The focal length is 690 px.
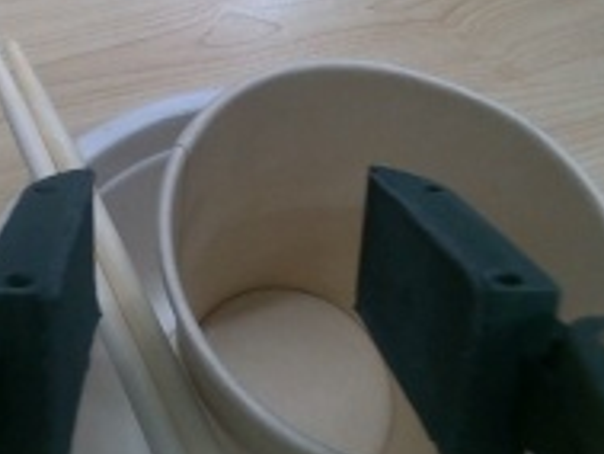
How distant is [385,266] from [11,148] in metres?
0.140

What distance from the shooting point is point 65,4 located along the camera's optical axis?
231 mm

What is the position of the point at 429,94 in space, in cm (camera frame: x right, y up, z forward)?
(2.0, 2.2, 12.0)

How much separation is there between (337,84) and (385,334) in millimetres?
42

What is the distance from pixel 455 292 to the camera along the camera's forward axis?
0.271 feet

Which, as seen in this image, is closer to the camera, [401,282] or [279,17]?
[401,282]

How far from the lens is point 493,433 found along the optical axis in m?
0.083

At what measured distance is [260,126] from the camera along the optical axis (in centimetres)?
12.2

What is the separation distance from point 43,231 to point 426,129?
0.240 ft

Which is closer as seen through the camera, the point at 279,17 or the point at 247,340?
the point at 247,340

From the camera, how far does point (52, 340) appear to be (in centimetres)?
7.1

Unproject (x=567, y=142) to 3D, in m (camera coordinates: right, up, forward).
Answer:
(0.088, 0.030, 0.258)

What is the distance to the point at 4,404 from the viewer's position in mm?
71

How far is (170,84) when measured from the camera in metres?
0.225

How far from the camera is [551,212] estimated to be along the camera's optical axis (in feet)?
0.379

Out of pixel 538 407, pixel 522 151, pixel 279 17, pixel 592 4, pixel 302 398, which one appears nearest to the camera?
pixel 538 407

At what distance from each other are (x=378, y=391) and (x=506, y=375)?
0.362ft

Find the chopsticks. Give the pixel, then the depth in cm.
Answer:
(39, 116), 13.4 cm
